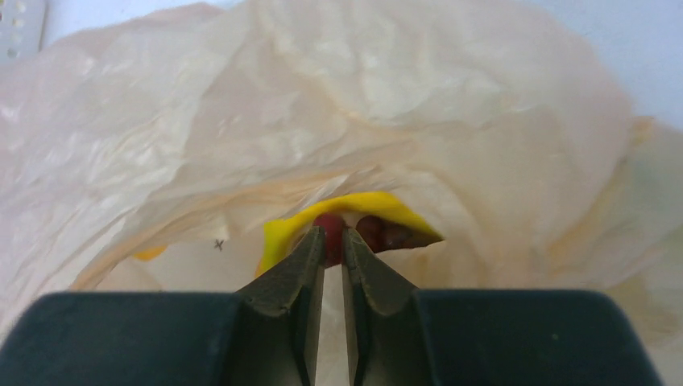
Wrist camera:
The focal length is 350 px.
**Question:** What's the extra depth of the point at (193, 287) beyond the bag at (338, 96)? [centimeters] Tell me briefly.
**Answer:** Around 8.5 cm, I think.

**Question:** I need to know which of the point at (426, 166) and the point at (391, 292) is farther from the camera. Tell me briefly.
**Answer:** The point at (426, 166), it's more distant.

**Question:** I want to know how far the bag at (338, 96) is from the point at (357, 293). [centimeters] Tell me briefly.
**Answer:** My estimate is 14.5 cm.

